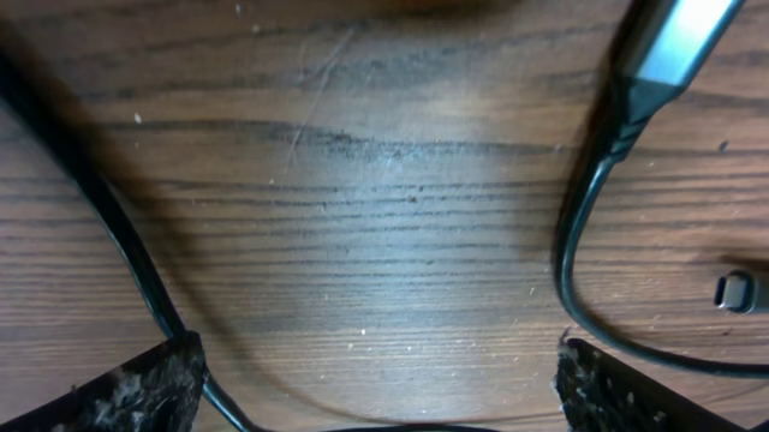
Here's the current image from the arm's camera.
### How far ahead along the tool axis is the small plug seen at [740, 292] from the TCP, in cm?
0.9 centimetres from the fingertips.

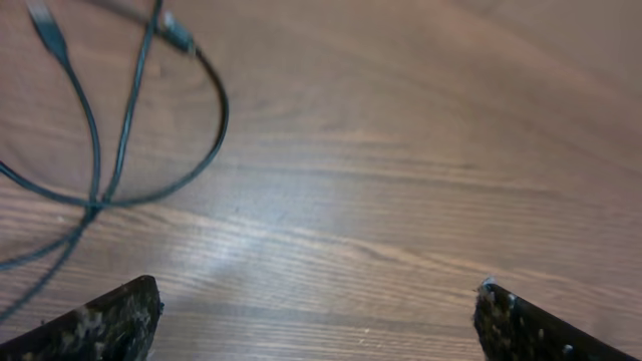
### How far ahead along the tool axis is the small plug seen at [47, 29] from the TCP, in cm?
21.1 centimetres from the fingertips.

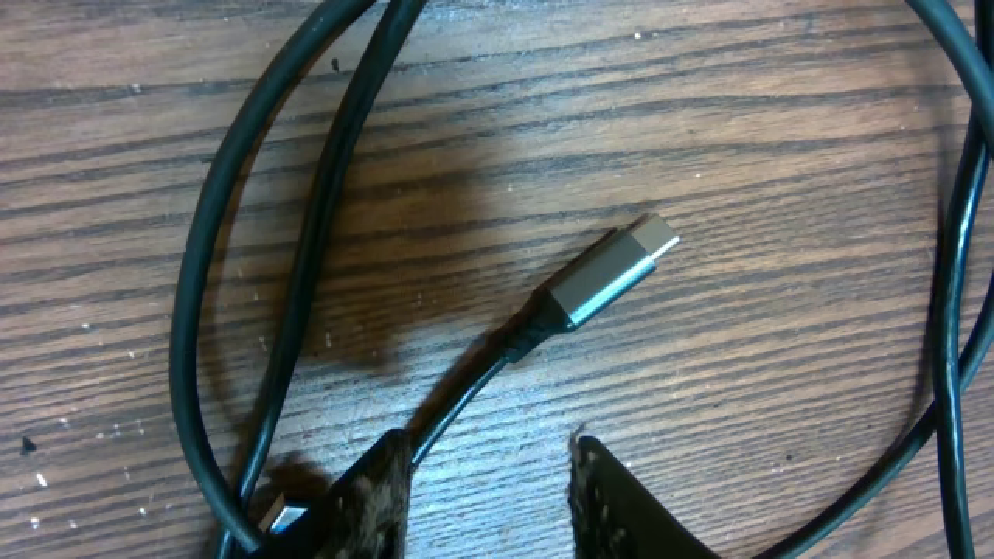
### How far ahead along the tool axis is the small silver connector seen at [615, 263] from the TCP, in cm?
2.3 centimetres from the fingertips.

